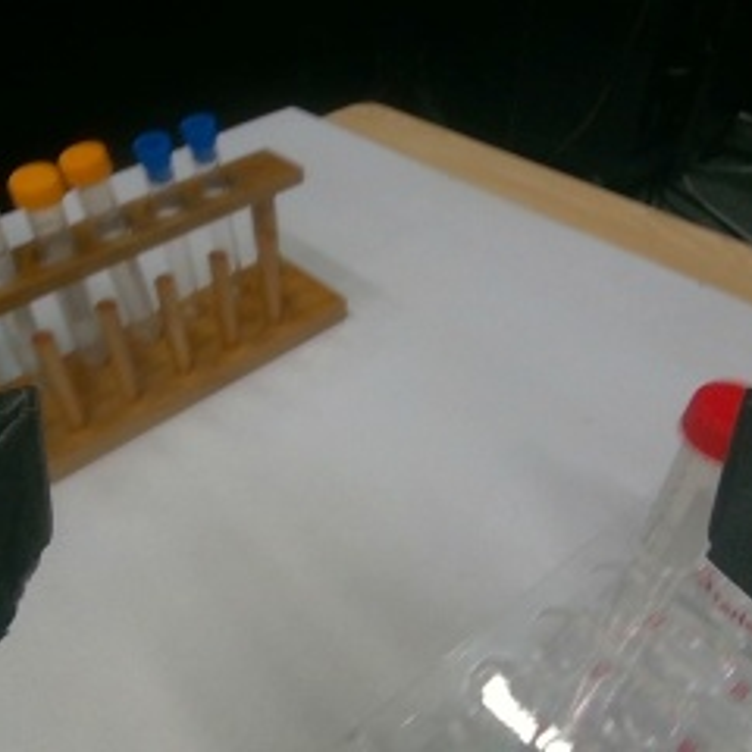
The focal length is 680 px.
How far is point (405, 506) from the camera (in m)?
0.303
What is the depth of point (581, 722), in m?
0.170
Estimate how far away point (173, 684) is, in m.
0.249
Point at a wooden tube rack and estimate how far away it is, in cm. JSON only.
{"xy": [267, 305], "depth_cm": 37.1}
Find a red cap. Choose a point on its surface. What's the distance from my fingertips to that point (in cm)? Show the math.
Where the fingertips would meet: pixel (363, 415), depth ≈ 11.2 cm
Red cap: pixel (709, 421), depth ≈ 16.5 cm
Forward = object depth - fingertip depth = 16.5 - 11.2 = 5.3 cm
Right of the fingertips ≈ 8.9 cm
Down from the fingertips ≈ 0.5 cm
Distance = sqrt(forward^2 + right^2 + down^2) = sqrt(5.3^2 + 8.9^2 + 0.5^2) = 10.4 cm
